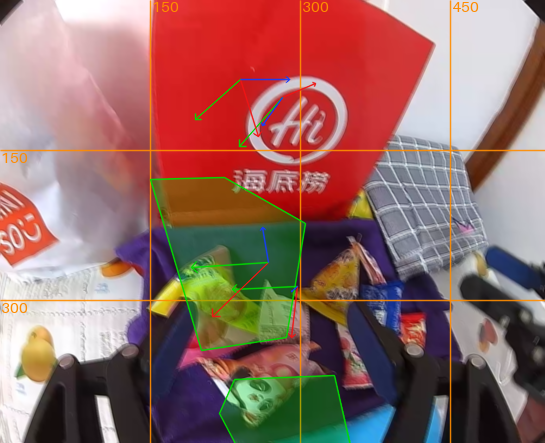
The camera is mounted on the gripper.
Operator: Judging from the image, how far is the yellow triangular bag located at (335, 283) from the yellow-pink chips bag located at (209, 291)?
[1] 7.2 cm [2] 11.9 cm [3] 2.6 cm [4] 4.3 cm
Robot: [2] 11.9 cm
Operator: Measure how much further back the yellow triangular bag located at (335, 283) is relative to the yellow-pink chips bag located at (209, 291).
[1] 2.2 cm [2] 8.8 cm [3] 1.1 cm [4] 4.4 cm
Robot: [4] 4.4 cm
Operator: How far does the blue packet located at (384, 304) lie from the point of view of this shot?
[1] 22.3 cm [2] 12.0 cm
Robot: [1] 22.3 cm
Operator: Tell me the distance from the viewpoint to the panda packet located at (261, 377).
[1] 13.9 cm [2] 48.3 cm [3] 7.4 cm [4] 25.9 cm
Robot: [1] 13.9 cm
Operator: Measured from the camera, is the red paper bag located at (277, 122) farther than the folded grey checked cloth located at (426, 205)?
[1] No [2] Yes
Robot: [1] No
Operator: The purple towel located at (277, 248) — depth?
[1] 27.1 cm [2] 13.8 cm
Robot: [1] 27.1 cm
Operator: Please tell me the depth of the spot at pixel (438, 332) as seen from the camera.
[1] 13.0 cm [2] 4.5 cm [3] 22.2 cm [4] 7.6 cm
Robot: [3] 22.2 cm
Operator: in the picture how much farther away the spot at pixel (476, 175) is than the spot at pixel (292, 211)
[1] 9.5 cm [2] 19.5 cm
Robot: [2] 19.5 cm
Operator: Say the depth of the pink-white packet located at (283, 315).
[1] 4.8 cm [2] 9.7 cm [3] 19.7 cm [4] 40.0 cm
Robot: [3] 19.7 cm
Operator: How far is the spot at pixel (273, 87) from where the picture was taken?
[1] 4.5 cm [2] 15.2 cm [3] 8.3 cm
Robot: [2] 15.2 cm
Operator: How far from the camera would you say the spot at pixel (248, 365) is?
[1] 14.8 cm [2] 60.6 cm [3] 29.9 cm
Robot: [1] 14.8 cm
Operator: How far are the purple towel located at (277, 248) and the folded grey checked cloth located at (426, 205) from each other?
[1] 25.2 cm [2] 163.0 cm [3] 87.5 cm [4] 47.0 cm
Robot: [1] 25.2 cm
